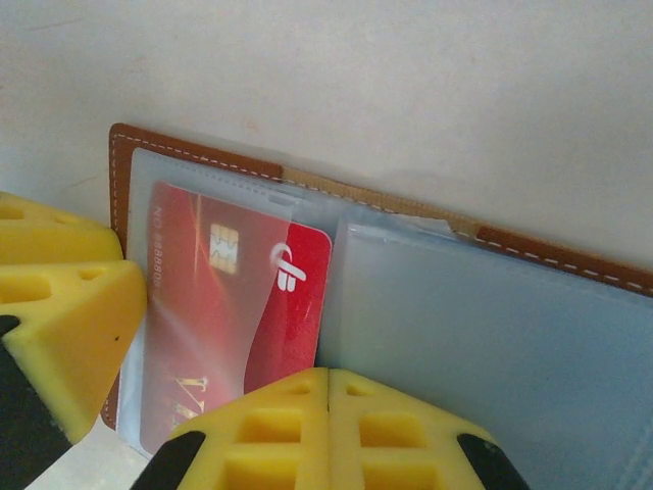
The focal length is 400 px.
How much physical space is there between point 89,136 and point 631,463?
0.501 ft

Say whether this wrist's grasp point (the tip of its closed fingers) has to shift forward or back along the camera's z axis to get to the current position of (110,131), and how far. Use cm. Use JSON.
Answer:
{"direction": "forward", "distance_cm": 2.0}

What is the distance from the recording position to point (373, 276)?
82 mm

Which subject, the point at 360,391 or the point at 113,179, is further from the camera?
the point at 113,179

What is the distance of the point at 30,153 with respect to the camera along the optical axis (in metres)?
0.14

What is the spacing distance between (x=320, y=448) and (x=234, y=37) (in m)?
0.09

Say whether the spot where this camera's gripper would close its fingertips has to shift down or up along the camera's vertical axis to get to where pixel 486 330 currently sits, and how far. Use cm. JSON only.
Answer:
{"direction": "up", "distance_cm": 1.8}

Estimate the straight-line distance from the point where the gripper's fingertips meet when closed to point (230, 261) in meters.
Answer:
0.04

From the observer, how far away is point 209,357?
0.11 metres

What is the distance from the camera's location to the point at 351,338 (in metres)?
0.09

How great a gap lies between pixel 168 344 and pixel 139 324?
0.01 metres

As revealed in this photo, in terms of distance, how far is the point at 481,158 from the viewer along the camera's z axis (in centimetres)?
7.3

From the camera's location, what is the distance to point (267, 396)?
7.6cm

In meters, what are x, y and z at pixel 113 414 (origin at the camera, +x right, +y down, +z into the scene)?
(-0.074, 0.060, 0.140)

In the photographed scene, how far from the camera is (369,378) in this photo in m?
0.09

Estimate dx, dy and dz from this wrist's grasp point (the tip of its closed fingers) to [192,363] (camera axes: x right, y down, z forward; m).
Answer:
(-0.038, -0.001, 0.016)

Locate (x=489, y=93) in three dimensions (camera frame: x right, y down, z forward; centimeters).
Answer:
(2.9, -2.7, 7.0)

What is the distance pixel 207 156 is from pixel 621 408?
99mm

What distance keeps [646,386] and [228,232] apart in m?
0.09

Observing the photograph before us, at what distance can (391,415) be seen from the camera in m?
0.07

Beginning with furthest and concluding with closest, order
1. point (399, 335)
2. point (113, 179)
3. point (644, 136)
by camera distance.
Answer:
1. point (113, 179)
2. point (399, 335)
3. point (644, 136)

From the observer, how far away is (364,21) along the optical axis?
77mm

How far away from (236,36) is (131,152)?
0.145 ft

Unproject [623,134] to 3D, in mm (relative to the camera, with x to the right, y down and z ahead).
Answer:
(47, -17, 62)

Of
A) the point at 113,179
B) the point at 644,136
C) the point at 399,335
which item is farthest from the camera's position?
the point at 113,179

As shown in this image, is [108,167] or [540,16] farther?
[108,167]

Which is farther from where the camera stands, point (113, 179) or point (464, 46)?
point (113, 179)
